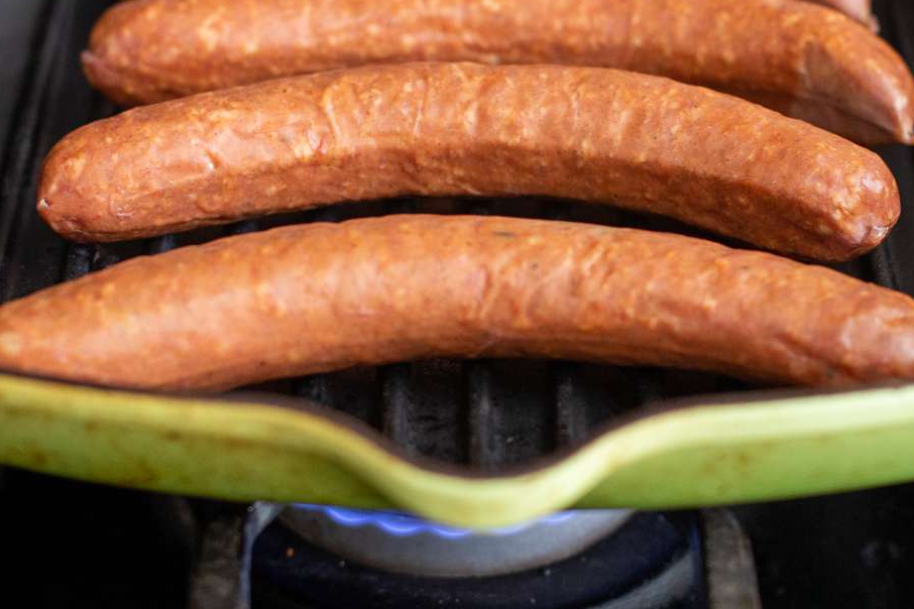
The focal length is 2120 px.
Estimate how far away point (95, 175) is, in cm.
38.5
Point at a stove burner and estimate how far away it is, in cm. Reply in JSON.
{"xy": [450, 540], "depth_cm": 37.3}
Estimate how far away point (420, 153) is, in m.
0.391
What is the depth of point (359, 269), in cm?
35.8
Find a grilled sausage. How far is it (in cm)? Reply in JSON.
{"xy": [464, 307], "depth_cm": 35.8}
